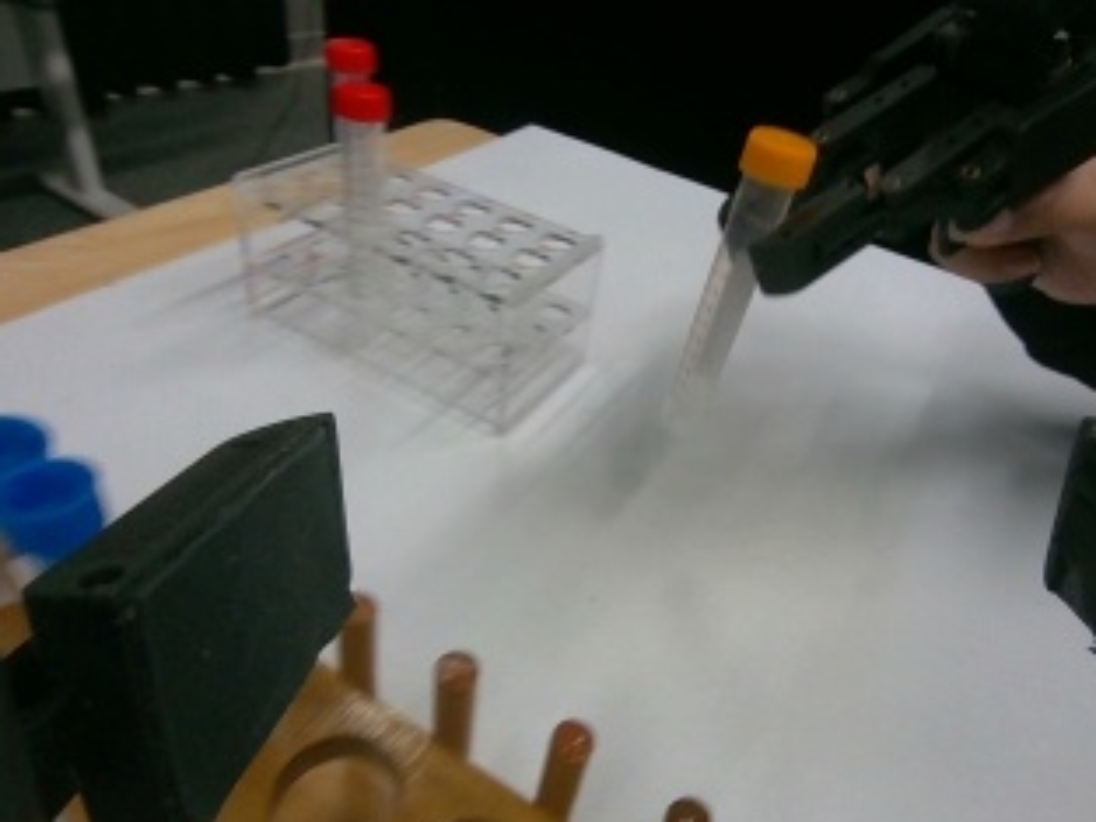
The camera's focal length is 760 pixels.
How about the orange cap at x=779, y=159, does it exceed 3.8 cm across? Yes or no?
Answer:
No.
